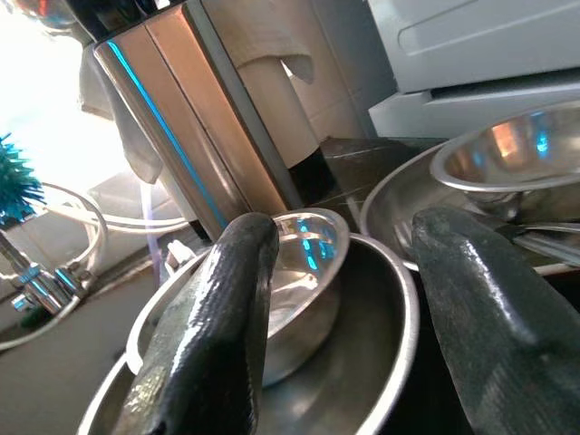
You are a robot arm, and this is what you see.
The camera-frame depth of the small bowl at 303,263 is 0.230 m.
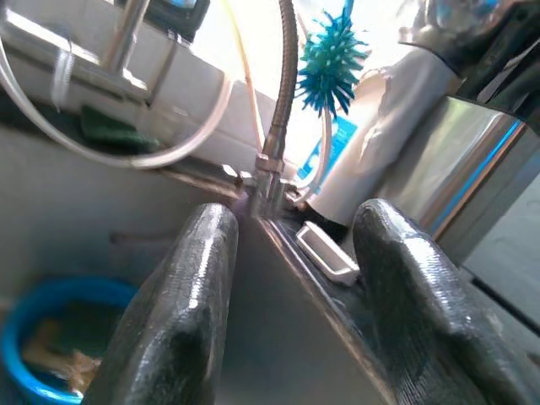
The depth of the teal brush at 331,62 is 0.277 m.
